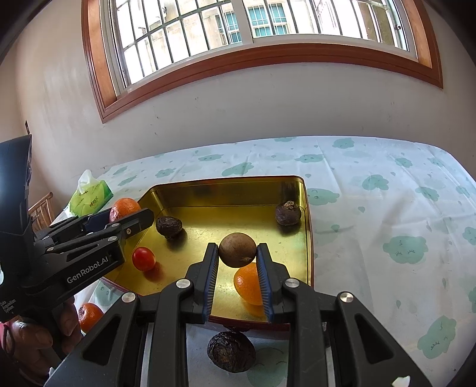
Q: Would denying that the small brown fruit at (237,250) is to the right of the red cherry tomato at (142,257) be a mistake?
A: yes
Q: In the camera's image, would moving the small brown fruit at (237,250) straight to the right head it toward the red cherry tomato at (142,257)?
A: no
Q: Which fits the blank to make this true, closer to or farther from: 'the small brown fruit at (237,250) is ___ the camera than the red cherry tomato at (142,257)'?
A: closer to
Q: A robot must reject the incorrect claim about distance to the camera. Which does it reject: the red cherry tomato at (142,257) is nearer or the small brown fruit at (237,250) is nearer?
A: the red cherry tomato is nearer
